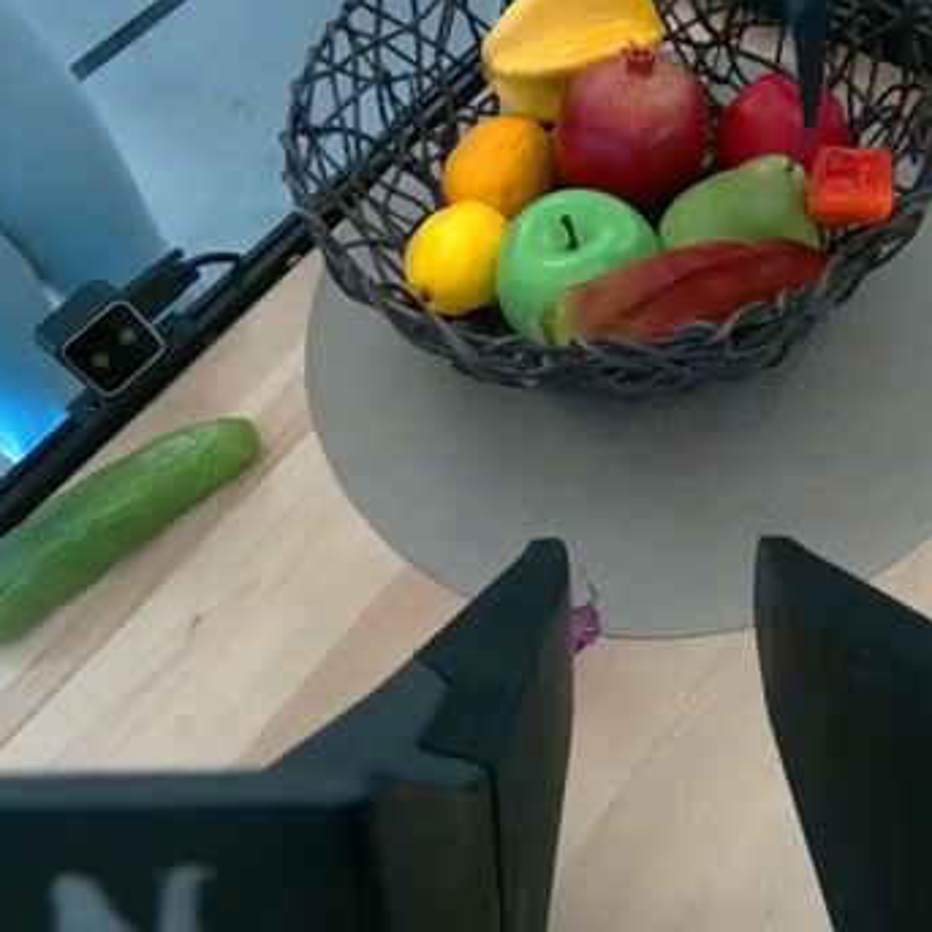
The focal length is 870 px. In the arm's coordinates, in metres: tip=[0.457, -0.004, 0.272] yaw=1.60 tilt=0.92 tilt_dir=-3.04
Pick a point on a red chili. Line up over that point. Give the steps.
Red chili: pixel (667, 297)
Going straight down, the gripper lands at: (690, 856)
Offset right in the image ≈ 0.003 m
Offset up in the image ≈ 0.195 m
Image right, in the arm's axes = (cos(yaw), sin(yaw)) = (cos(1.60), sin(1.60)) = (-0.029, 1.000)
Image up, in the arm's axes = (-sin(yaw), cos(yaw)) = (-1.000, -0.029)
Move = offset right * image right + offset up * image up = 0.003 * (-0.029, 1.000) + 0.195 * (-1.000, -0.029) = (-0.195, -0.003) m
New position = tip + move = (0.457, -0.004) + (-0.195, -0.003) = (0.262, -0.007) m
Length of the move = sqrt((-0.195)^2 + (-0.003)^2) = 0.195 m
Lined up before the move (within 0.02 m)? 0.195 >= 0.02, so no
